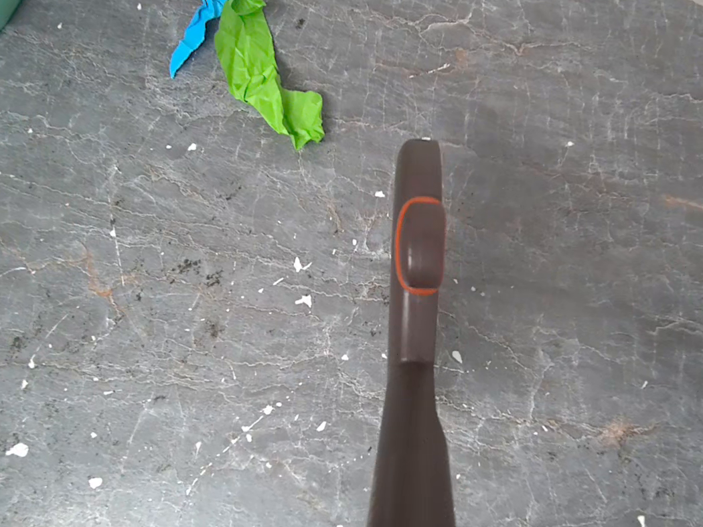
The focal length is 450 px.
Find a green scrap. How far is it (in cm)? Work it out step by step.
Pixel: (243, 39)
Endpoints: (223, 7), (305, 143)
Size in the image = √((305 - 223)² + (143 - 7)²) = 159 px
True size ≈ 11.0 cm
Distance from the camera = focal length · true size / size in the image = 450 · 11.0 / 159 = 31.1 cm
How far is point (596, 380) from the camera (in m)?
0.315
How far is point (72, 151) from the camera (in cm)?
31.7
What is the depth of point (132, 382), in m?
0.295
